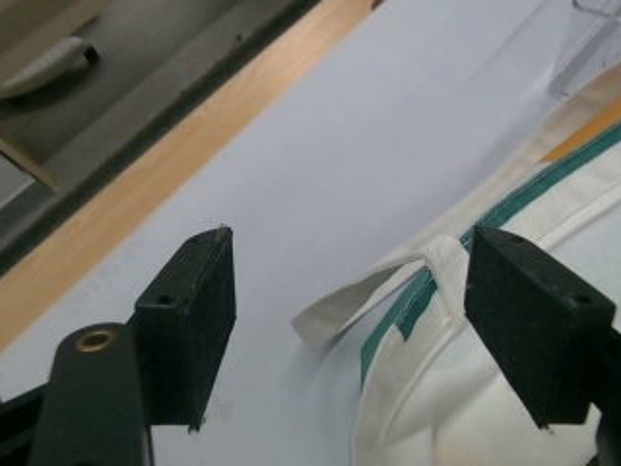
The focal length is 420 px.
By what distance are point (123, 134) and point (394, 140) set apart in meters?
1.248

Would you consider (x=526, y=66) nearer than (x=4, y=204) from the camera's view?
Yes

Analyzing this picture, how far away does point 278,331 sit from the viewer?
0.301 m

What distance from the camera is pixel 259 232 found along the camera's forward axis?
347 millimetres

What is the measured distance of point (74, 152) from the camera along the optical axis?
1389 millimetres

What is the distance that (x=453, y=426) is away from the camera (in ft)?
0.664

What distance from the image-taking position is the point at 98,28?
5.733 ft

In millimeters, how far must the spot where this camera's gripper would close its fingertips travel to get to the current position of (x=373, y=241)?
211

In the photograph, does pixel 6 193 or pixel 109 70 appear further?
pixel 109 70

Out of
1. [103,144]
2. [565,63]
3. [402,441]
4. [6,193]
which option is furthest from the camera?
[103,144]

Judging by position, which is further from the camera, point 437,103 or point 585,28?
point 437,103

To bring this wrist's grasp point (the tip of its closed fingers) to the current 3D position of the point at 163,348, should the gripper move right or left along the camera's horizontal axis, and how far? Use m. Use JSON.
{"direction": "left", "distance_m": 0.034}

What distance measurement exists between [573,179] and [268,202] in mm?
225

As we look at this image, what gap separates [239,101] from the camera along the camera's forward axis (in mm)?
460

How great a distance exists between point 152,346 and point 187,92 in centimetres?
149.1

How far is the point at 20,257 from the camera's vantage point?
1.230m

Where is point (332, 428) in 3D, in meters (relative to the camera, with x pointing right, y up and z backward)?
(0.014, -0.122, -0.262)

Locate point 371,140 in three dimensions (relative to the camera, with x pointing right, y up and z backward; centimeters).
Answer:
(5.3, 8.1, -36.9)

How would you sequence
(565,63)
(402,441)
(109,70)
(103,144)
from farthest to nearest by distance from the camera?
(109,70), (103,144), (565,63), (402,441)

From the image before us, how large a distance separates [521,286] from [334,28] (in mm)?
478

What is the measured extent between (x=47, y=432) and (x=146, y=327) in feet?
0.074

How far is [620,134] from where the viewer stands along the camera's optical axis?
20.7cm

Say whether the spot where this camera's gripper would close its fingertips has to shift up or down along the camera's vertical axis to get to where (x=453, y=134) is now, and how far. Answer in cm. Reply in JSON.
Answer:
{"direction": "up", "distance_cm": 9.0}

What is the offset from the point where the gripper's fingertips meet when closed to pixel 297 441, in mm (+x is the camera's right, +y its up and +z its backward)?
(-17, -123, -149)

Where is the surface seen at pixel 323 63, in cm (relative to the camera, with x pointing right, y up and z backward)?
(1.3, 17.5, -43.4)

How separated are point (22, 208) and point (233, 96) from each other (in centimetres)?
113.3

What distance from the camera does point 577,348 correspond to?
0.068 m
